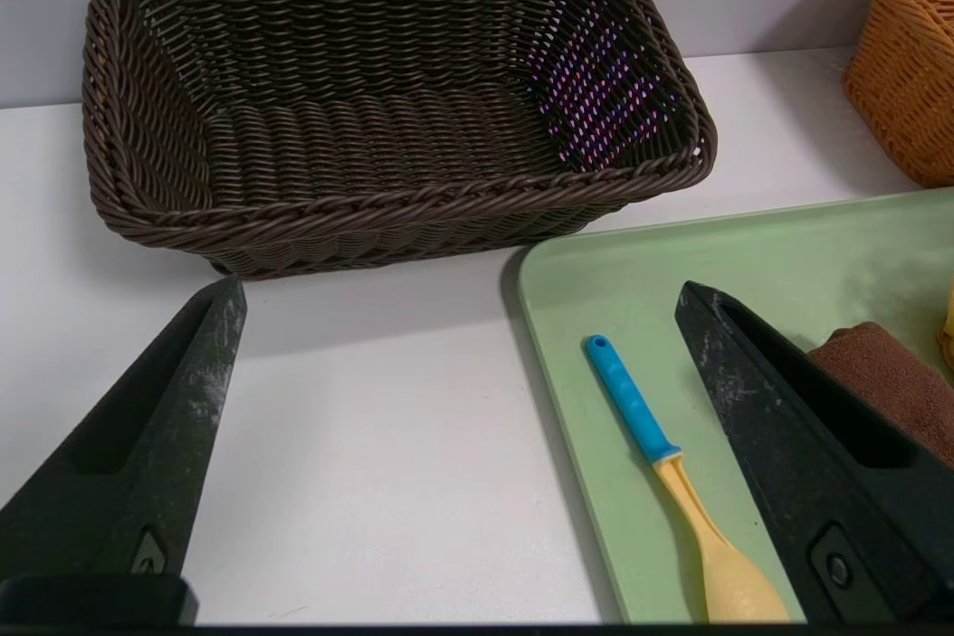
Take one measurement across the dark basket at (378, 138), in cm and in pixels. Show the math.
Real size ≈ 30.2 cm
Opposite edges: (83, 132), (716, 132)
Apparent size = 716 - 83 = 633 px
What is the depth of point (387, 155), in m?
0.39
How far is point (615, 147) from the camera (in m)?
0.35
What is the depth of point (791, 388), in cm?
9.0
